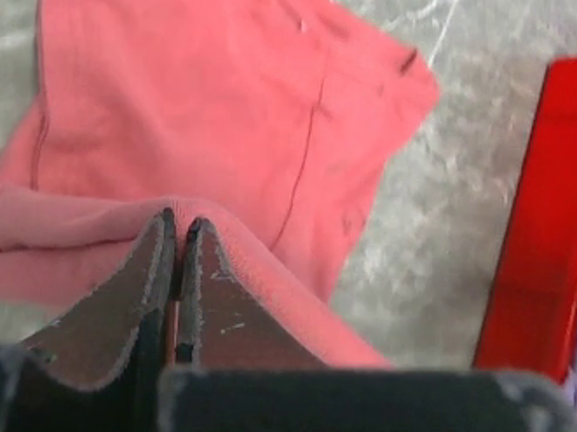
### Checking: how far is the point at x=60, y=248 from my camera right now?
0.272 meters.

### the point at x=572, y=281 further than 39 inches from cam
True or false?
False.

